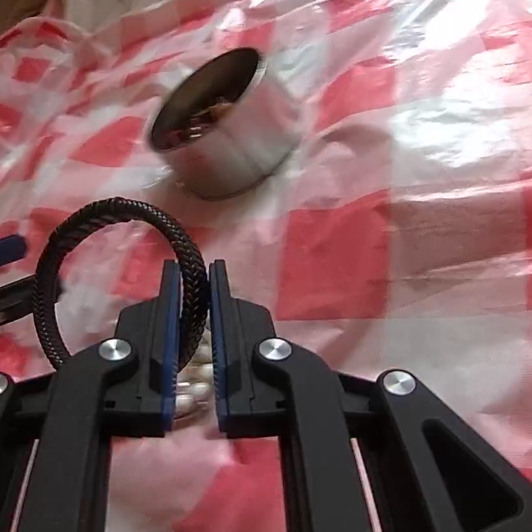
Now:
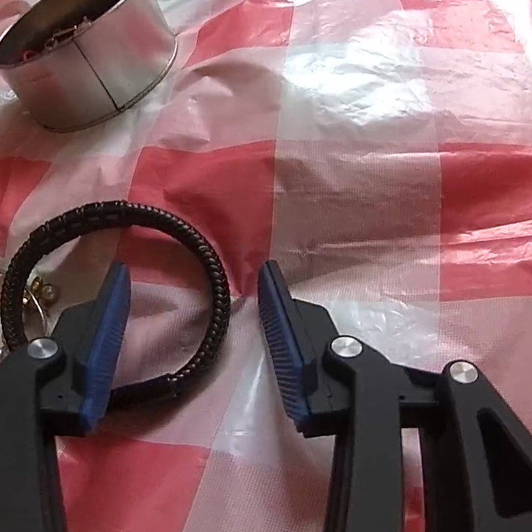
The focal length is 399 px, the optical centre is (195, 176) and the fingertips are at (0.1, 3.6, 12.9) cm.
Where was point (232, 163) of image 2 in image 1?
[358, 212]
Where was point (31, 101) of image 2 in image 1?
[186, 175]
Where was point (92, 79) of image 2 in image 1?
[238, 155]
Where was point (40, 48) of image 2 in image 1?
[185, 127]
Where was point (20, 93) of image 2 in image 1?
[176, 169]
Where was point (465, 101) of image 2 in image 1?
out of view
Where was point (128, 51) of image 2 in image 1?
[264, 126]
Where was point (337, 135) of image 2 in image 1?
[438, 178]
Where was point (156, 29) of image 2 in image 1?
[284, 101]
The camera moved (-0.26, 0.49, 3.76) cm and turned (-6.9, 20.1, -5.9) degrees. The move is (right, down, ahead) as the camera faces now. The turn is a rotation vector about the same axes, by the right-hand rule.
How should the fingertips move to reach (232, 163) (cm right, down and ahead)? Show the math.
In image 1: (358, 212)
Lens distortion: too large to triangulate
Depth ≈ 13.9 cm
Right of the camera = (x − centre x) × depth ÷ focal length = (232 − 195) × 13.9 ÷ 399 = 1.3 cm
Down from the camera = (y − centre y) × depth ÷ focal length = (163 − 176) × 13.9 ÷ 399 = -0.5 cm
From the fingertips = (right, down, depth) − fingertips = (1.3, -0.5, 13.9) − (0.1, 3.6, 12.9) = (1.2, -4.1, 1.0) cm
Between the fingers? no
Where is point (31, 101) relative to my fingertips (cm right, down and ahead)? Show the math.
In image 1: (186, 175)
Lens distortion: too large to triangulate
Depth ≈ 19.3 cm
Right of the camera ≈ -8.5 cm
Down from the camera ≈ -3.9 cm
From the fingertips = (right, down, depth) − fingertips = (-8.5, -3.9, 19.3) − (0.1, 3.6, 12.9) = (-8.6, -7.5, 6.4) cm
Between the fingers? no
